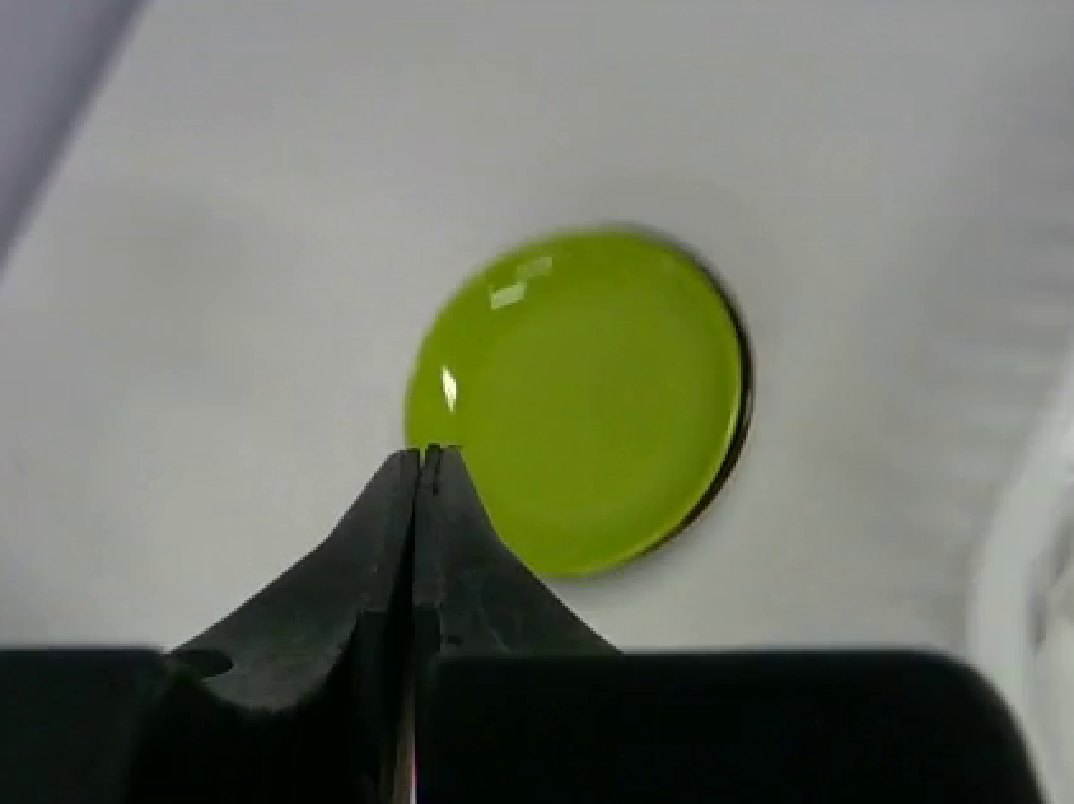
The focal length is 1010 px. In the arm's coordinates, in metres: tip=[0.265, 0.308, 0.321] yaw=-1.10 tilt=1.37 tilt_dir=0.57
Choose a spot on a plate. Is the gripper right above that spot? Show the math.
Plate: pixel (584, 395)
Spot straight below the gripper: (773, 704)
Offset right in the picture ≈ -0.062 m
Offset up in the picture ≈ 0.135 m
Picture right, in the arm's axes = (cos(yaw), sin(yaw)) = (cos(-1.10), sin(-1.10)) = (0.454, -0.891)
Picture up, in the arm's axes = (-sin(yaw), cos(yaw)) = (0.891, 0.454)
Move = offset right × picture right + offset up × picture up = -0.062 × (0.454, -0.891) + 0.135 × (0.891, 0.454) = (0.092, 0.117) m
Goal = tip + move = (0.265, 0.308) + (0.092, 0.117) = (0.357, 0.425) m
Distance to move = √(0.092² + 0.117²) = 0.149 m
Lined up (within 0.02 m)? 0.149 ≥ 0.02, so no
